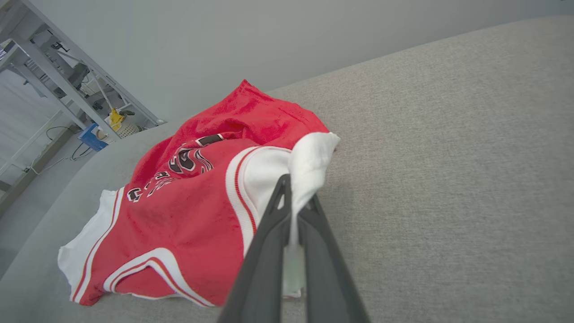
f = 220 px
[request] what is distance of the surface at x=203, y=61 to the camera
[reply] The z-distance from the camera to the surface at x=203, y=61 is 0.609 m.
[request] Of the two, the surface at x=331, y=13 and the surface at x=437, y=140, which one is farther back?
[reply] When the surface at x=331, y=13 and the surface at x=437, y=140 are compared by camera distance, the farther is the surface at x=331, y=13.
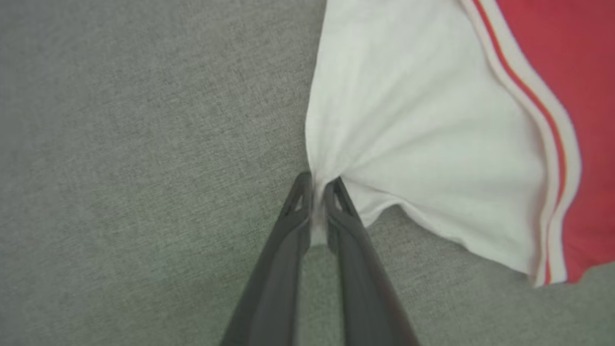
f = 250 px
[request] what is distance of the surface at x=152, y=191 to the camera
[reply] The z-distance from the camera to the surface at x=152, y=191 is 0.118 m.
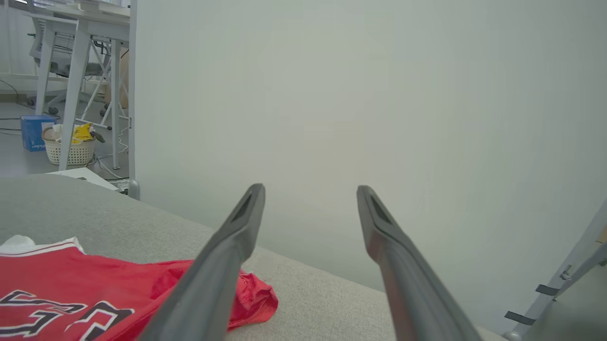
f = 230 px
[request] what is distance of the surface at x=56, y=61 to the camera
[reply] The z-distance from the camera to the surface at x=56, y=61 is 1.915 m.
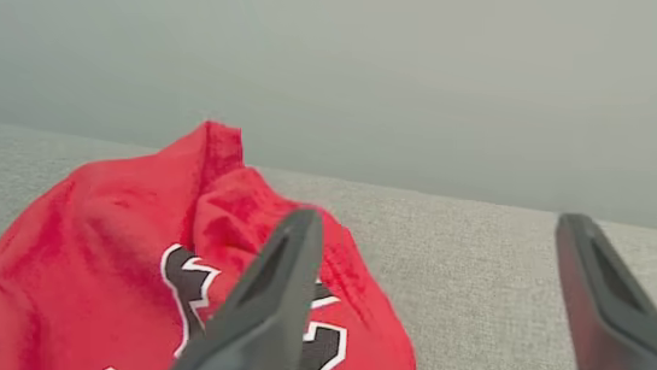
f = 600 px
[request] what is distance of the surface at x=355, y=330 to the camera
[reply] The z-distance from the camera to the surface at x=355, y=330 is 0.233 m.
